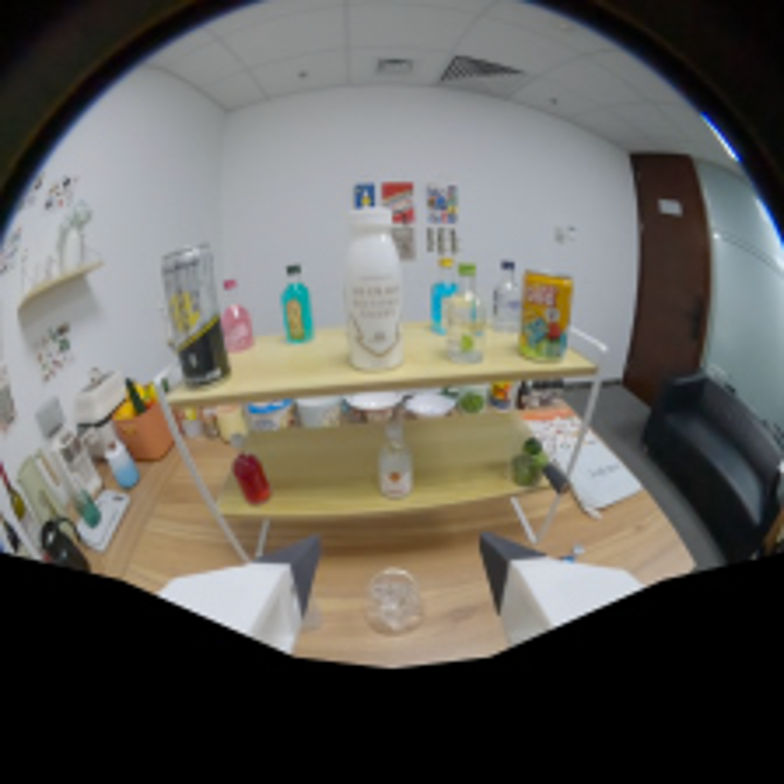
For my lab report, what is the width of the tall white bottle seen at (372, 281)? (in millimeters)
It measures about 49 mm.

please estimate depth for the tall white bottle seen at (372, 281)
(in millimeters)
Maybe 247 mm.

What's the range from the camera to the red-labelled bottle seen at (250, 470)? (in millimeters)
Roughly 331 mm.

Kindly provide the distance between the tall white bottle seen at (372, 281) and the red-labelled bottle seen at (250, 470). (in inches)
That's roughly 10.1 in.

